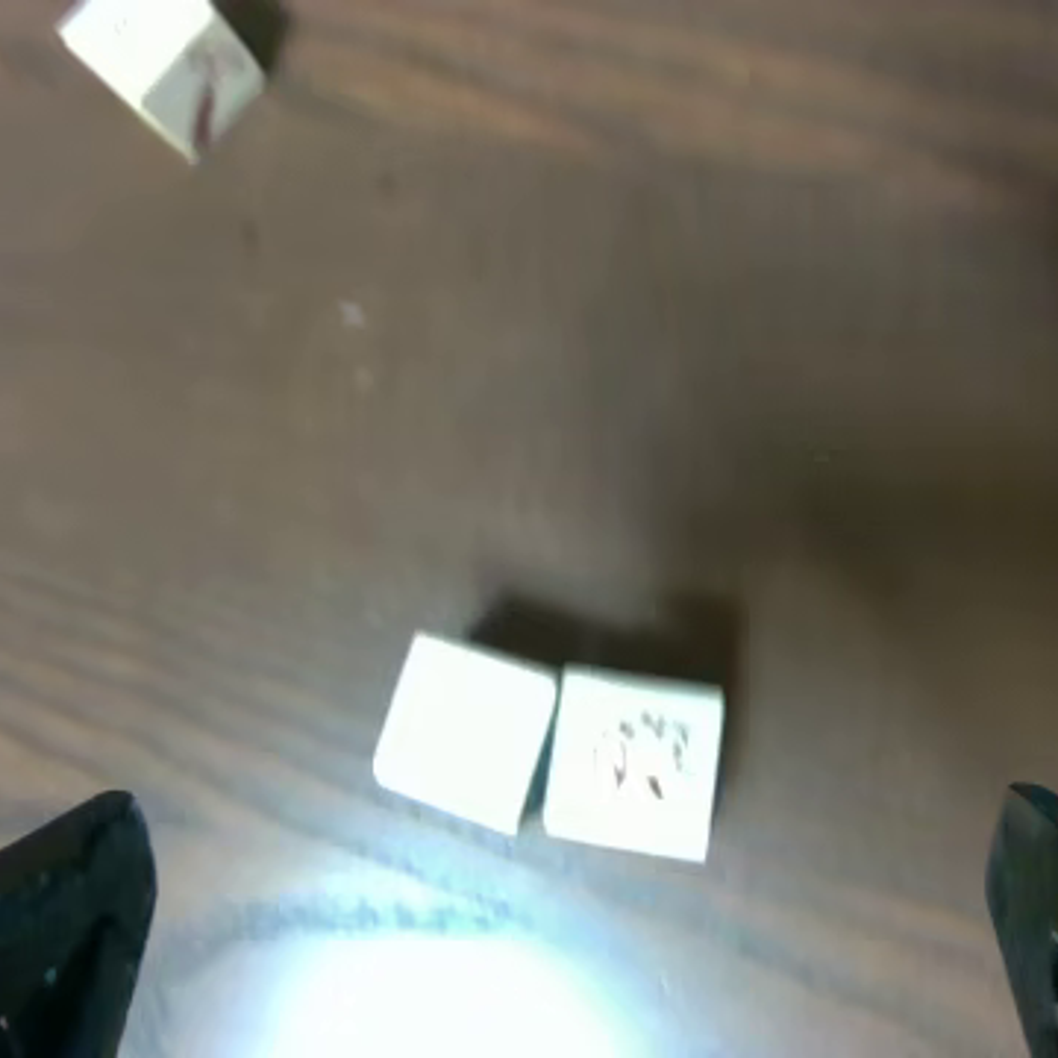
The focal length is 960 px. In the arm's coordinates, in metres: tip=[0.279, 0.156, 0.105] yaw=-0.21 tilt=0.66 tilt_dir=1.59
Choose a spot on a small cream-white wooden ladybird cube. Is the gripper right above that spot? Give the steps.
Small cream-white wooden ladybird cube: pixel (630, 803)
Where the gripper would land: (634, 808)
Error right in the picture ≈ -0.001 m
Error up in the picture ≈ 0.001 m
Picture right, in the arm's axes = (cos(yaw), sin(yaw)) = (cos(-0.21), sin(-0.21)) = (0.978, -0.208)
Picture up, in the arm's axes = (-sin(yaw), cos(yaw)) = (0.208, 0.978)
Move = error right × picture right + error up × picture up = -0.001 × (0.978, -0.208) + 0.001 × (0.208, 0.978) = (-0.001, 0.001) m
New position = tip + move = (0.279, 0.156) + (-0.001, 0.001) = (0.278, 0.157) m
Distance to move = √((-0.001)² + 0.001²) = 0.001 m
Lined up (within 0.02 m)? 0.001 < 0.02, so yes
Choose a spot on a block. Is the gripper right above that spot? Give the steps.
Block: pixel (474, 700)
Where the gripper would land: (634, 808)
Error right in the picture ≈ -0.031 m
Error up in the picture ≈ 0.020 m
Picture right, in the arm's axes = (cos(yaw), sin(yaw)) = (cos(-0.21), sin(-0.21)) = (0.978, -0.208)
Picture up, in the arm's axes = (-sin(yaw), cos(yaw)) = (0.208, 0.978)
Move = error right × picture right + error up × picture up = -0.031 × (0.978, -0.208) + 0.020 × (0.208, 0.978) = (-0.026, 0.026) m
New position = tip + move = (0.279, 0.156) + (-0.026, 0.026) = (0.253, 0.182) m
Distance to move = √((-0.026)² + 0.026²) = 0.037 m
Lined up (within 0.02 m)? 0.037 ≥ 0.02, so no
